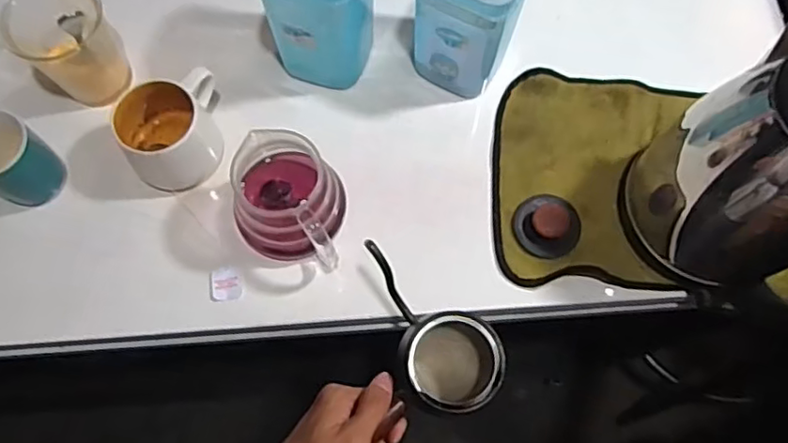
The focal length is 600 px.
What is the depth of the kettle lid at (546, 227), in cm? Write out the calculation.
Edges: (511, 227), (581, 227)
Actual size ~ 6.7 cm
Apparent size = 581 - 511 = 70 px
Depth = focal length * actual size / apparent size = 600 * 6.7 / 70 = 57.4 cm
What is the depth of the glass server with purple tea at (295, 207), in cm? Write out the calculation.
Edges: (287, 129), (287, 262)
Actual size ~ 12.0 cm
Apparent size = 262 - 129 = 133 px
Depth = focal length * actual size / apparent size = 600 * 12.0 / 133 = 54.1 cm
